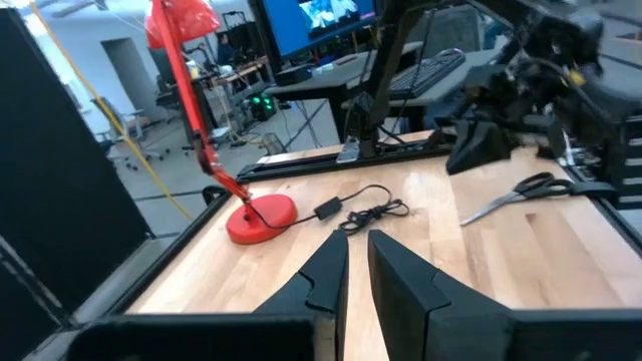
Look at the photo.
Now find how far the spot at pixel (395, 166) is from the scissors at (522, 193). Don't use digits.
Twenty-seven centimetres
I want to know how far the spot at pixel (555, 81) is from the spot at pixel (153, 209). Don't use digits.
Three hundred sixty-five centimetres
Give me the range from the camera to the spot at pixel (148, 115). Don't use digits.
Five hundred seventy-five centimetres
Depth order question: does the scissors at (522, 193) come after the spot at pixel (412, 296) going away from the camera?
Yes
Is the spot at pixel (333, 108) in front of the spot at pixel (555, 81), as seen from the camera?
No
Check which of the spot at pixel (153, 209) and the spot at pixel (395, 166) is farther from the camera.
The spot at pixel (153, 209)
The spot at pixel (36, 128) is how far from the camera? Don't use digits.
One hundred ninety-eight centimetres
